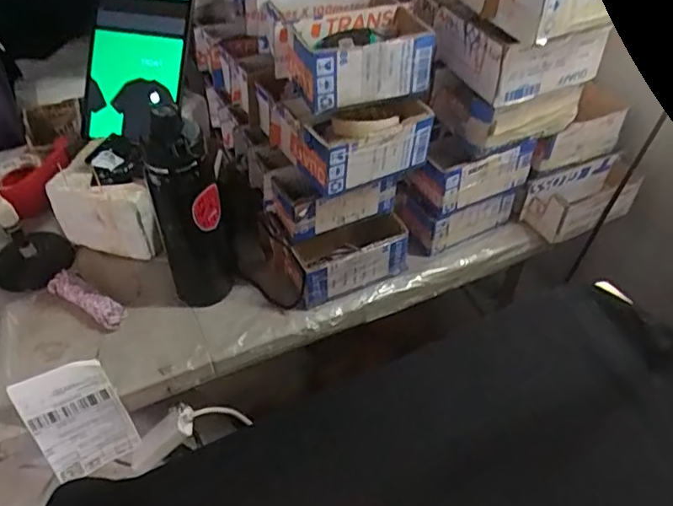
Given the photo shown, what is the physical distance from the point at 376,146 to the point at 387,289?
22.9 centimetres

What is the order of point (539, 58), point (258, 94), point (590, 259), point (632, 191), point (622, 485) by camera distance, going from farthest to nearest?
point (590, 259)
point (632, 191)
point (258, 94)
point (539, 58)
point (622, 485)

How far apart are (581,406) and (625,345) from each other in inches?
3.76

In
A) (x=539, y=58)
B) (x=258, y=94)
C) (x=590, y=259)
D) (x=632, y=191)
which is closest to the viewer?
(x=539, y=58)

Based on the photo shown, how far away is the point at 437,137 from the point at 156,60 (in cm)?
44.9

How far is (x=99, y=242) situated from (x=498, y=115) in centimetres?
59.7

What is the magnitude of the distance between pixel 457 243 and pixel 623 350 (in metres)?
0.341

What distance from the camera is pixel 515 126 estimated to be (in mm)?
731

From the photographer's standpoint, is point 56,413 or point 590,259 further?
point 590,259

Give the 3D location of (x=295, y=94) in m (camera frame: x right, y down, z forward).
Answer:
(-0.055, -0.210, 0.755)

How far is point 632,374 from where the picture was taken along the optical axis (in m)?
0.540

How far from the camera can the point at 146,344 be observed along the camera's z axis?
2.305ft

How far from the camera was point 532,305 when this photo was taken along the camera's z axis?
0.590m

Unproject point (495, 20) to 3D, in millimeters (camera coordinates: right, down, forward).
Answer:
(184, -268, 654)

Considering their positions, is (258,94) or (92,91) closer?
(258,94)

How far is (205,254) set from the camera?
2.396ft

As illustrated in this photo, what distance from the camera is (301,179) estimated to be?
73.1 centimetres

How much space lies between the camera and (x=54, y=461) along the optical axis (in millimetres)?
688

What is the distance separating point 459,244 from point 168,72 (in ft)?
1.731

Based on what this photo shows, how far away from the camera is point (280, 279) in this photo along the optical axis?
2.682 feet

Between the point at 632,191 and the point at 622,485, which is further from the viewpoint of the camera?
the point at 632,191

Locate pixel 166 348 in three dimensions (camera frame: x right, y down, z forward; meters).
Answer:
(-0.212, 0.119, 0.705)

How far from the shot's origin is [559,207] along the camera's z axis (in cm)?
81.7
